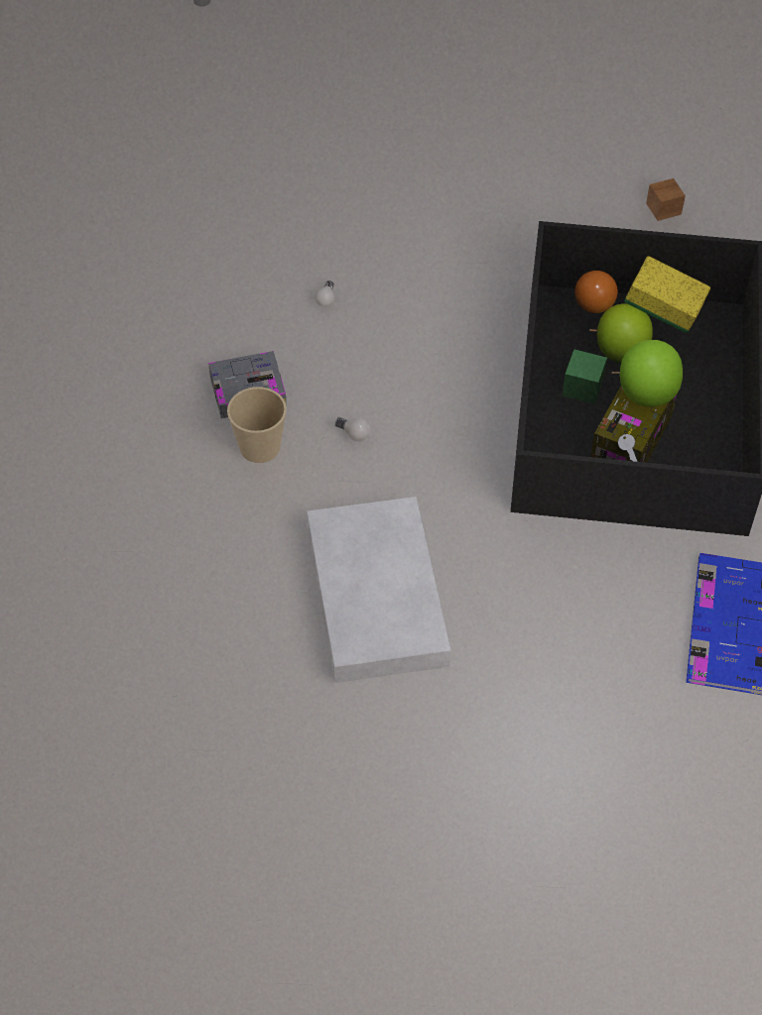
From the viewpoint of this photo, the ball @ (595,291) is 2.30 m away.
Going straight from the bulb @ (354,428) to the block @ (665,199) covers 0.60 m.
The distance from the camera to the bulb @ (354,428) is 2.25 m.
